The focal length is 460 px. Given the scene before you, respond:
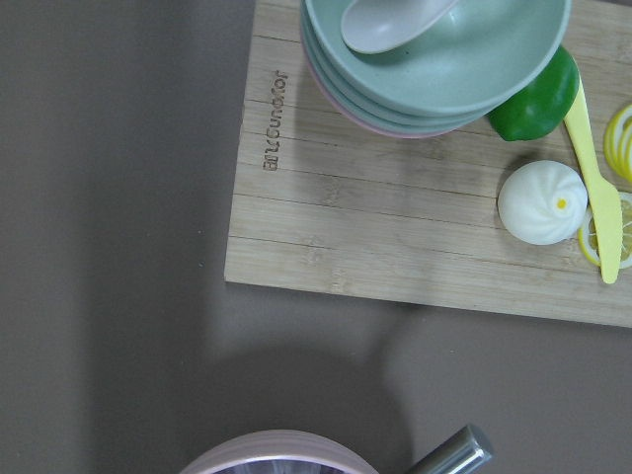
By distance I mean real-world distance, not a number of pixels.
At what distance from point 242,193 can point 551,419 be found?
1.002 feet

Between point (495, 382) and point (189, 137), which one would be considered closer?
point (189, 137)

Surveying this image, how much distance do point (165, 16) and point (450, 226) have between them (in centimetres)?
26.0

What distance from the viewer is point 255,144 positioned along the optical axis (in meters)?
0.326

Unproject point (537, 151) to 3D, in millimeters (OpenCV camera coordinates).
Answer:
(163, -62, 338)

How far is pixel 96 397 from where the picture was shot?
34.7cm

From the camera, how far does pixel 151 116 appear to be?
0.336 metres

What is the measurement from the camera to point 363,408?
36.0cm

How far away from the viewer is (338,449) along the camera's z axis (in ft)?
0.968

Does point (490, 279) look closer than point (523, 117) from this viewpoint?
No

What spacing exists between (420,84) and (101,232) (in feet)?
0.813

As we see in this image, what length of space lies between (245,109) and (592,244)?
27.6 cm

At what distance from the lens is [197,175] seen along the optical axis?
1.119ft

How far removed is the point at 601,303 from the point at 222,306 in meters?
0.291

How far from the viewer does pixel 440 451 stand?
0.238 meters

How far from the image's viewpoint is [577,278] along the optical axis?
348 mm

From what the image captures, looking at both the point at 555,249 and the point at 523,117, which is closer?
the point at 523,117

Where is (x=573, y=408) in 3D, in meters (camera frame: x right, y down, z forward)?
(0.208, 0.141, 0.370)

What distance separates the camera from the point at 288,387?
1.166 ft

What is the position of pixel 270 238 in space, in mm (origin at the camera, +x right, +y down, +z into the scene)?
(-34, 2, 331)

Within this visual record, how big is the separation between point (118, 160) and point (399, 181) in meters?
0.207

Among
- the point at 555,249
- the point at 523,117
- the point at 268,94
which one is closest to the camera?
the point at 523,117

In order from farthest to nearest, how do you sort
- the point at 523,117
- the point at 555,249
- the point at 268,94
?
the point at 555,249 → the point at 268,94 → the point at 523,117
